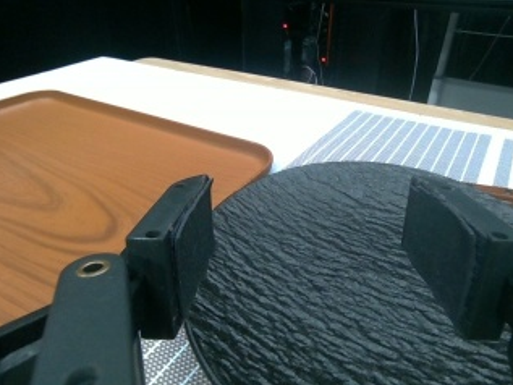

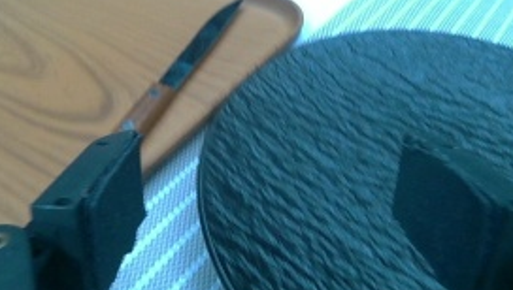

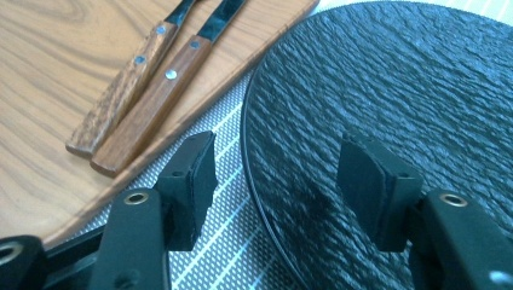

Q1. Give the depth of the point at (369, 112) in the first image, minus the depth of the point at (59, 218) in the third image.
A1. 298 mm

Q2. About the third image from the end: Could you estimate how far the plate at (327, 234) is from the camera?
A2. 225 mm

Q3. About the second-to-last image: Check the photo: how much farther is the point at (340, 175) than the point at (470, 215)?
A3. 114 mm

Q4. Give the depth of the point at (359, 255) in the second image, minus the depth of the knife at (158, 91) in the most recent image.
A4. 27 mm

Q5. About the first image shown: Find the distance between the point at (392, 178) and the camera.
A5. 258 mm

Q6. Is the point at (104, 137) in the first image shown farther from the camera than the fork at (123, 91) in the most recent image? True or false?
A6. true

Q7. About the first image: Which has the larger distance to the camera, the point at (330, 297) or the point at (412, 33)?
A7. the point at (412, 33)

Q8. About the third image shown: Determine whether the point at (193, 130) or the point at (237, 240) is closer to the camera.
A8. the point at (237, 240)

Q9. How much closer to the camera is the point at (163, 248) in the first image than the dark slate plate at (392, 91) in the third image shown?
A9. 78 mm

